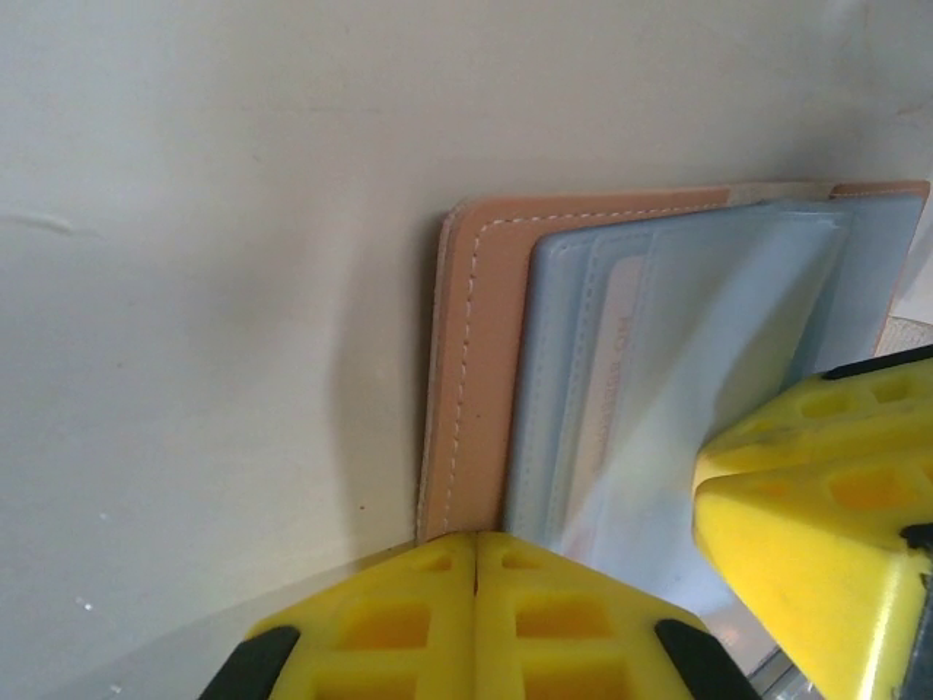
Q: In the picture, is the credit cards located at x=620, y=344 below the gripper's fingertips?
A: No.
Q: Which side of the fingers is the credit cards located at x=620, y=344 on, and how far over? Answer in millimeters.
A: 22 mm to the right.
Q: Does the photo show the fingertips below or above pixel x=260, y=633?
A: Above.
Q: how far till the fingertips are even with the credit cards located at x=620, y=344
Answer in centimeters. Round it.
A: Roughly 1 cm.
